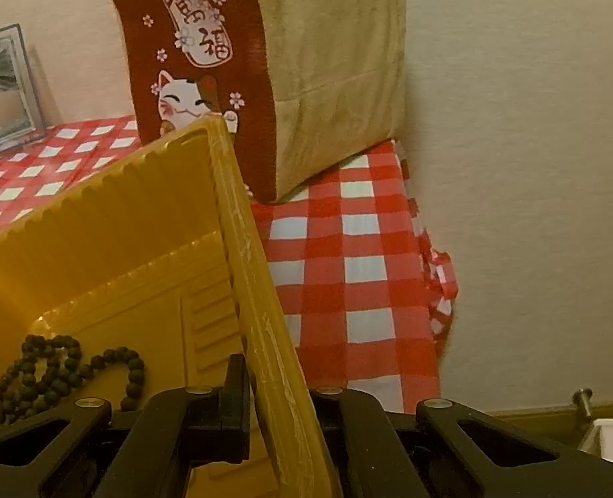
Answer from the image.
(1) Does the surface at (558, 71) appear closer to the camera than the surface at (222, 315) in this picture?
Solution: Nope
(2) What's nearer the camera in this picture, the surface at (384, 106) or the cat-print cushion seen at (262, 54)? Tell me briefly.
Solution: Looks like the cat-print cushion seen at (262, 54).
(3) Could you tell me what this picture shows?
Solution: A yellow plastic bin with a string of dark beads inside sits between the black gripper fingers, in front of a red and white checked cloth with a lucky-cat-decorated fabric item on it, against a pale wall.
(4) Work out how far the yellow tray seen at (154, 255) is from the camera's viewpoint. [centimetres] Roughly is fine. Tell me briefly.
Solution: 29cm or so.
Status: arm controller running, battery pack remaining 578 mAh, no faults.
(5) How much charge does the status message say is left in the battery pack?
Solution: 578 mAh
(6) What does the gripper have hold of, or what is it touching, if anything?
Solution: The rim of a yellow plastic bin
